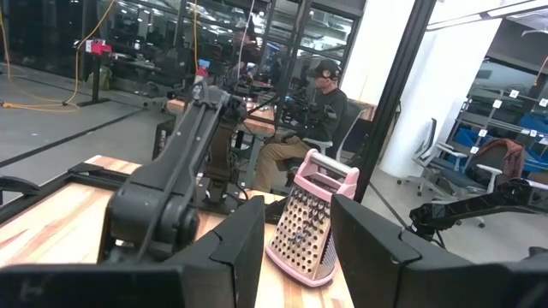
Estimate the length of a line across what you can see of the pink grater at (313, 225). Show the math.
Real size ≈ 25.2 cm
Endpoints: (292, 276), (340, 163)
Apparent size = √((340 - 292)² + (276 - 163)²) = 123 px
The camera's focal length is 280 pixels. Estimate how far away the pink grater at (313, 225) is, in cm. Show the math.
Depth = focal length × real size / apparent size = 280 × 25.2 / 123 = 57.4 cm
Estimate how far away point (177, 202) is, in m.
0.264
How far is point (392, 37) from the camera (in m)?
3.881
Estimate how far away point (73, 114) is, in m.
3.785
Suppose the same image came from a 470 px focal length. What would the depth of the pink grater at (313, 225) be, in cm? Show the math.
Depth = focal length × real size / apparent size = 470 × 25.2 / 123 = 96.3 cm
